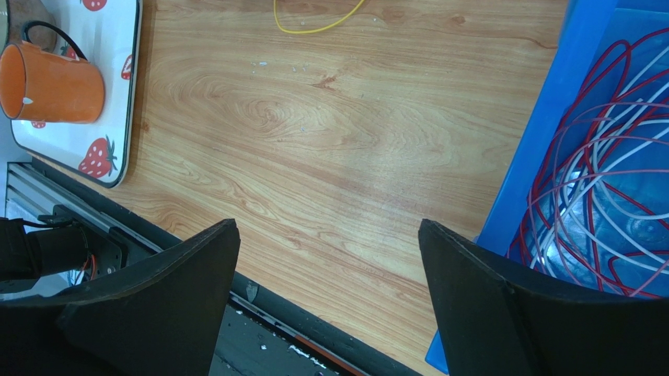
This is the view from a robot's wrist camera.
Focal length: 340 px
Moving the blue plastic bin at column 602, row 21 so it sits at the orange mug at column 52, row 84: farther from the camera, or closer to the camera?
farther

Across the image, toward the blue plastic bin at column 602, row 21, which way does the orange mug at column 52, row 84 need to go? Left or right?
right

